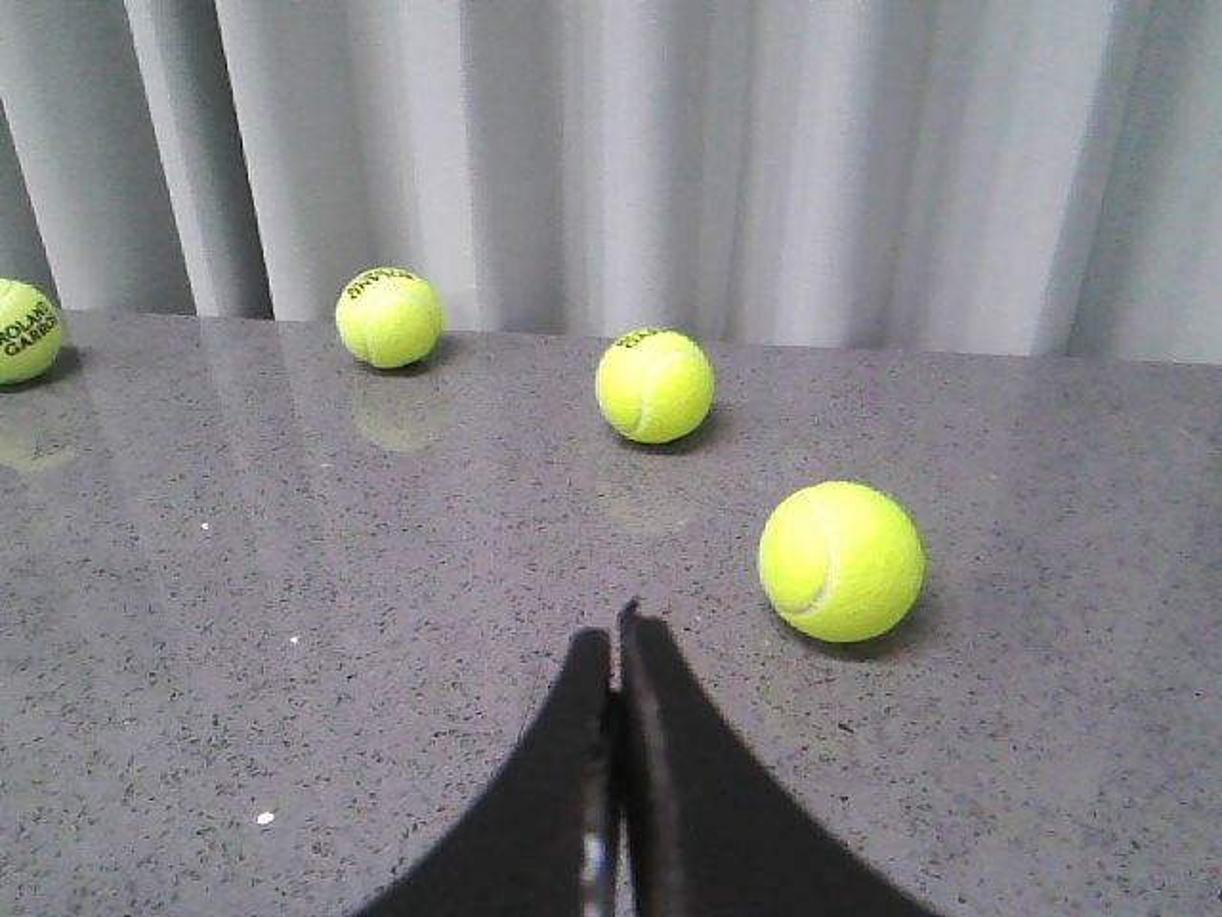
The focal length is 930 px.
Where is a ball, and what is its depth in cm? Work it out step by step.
Location: (842, 554)
Edge pixels: (758, 561), (925, 561)
Size in pixels = 925 − 758 = 167 px
Actual size ≈ 6.6 cm
Distance from the camera = focal length × actual size / size in pixels = 930 × 6.6 / 167 = 36.8 cm
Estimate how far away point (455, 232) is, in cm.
66.8
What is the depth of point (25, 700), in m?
0.371
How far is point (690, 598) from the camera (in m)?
0.420
